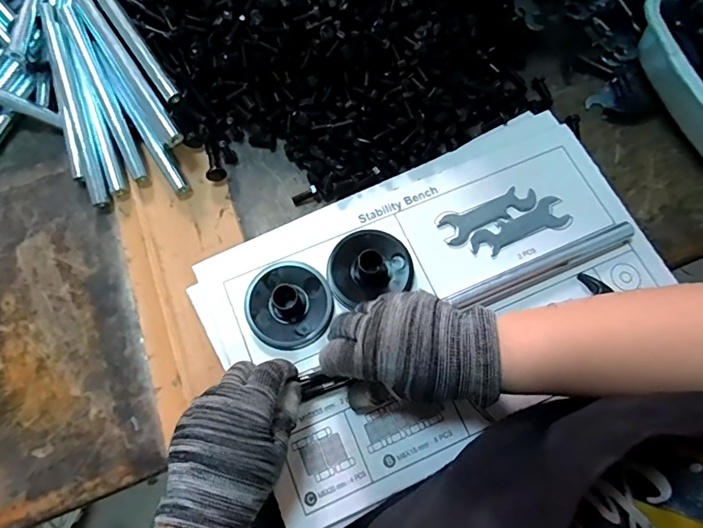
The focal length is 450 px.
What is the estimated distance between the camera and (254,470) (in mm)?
276

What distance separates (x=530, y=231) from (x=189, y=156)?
12.92 inches

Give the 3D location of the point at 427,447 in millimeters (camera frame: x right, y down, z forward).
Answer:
(58, 139, 343)

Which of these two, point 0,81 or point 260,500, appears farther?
point 0,81

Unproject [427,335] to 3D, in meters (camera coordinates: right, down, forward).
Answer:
(0.049, 0.046, 0.291)

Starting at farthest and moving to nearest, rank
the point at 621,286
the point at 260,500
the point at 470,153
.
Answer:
the point at 470,153 → the point at 621,286 → the point at 260,500

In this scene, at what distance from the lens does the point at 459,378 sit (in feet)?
0.95

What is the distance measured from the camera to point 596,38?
1.571ft

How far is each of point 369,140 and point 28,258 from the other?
1.074 feet

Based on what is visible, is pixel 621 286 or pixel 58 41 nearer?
pixel 621 286

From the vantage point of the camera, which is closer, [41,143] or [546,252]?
[546,252]

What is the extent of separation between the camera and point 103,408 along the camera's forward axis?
0.36m

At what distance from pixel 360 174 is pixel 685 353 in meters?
0.28

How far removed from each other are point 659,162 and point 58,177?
0.58 m

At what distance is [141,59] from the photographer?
40.8 cm

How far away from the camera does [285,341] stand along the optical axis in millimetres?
369

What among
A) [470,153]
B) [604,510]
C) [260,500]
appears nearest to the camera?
[604,510]

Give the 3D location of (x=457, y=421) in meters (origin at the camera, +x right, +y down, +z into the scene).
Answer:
(0.082, 0.121, 0.347)

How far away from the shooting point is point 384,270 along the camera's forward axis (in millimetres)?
385

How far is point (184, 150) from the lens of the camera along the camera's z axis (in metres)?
0.44

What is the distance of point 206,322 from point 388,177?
209mm

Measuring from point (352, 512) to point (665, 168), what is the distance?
0.42 metres

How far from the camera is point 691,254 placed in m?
0.41
